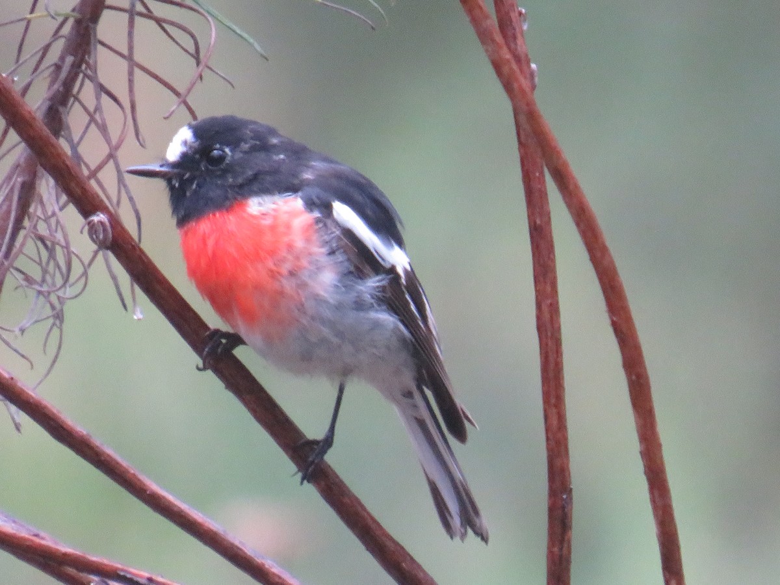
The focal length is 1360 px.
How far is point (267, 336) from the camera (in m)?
0.306
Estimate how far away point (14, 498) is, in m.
0.367
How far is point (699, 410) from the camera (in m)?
0.384
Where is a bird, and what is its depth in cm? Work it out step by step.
Pixel: (316, 284)
Edge pixels: (188, 125), (487, 537)
Apparent size = √((487 - 188)² + (537 - 125)²) = 509 px
True size ≈ 12.0 cm
Depth = focal length · true size / apparent size = 1360 · 12.0 / 509 = 32.1 cm
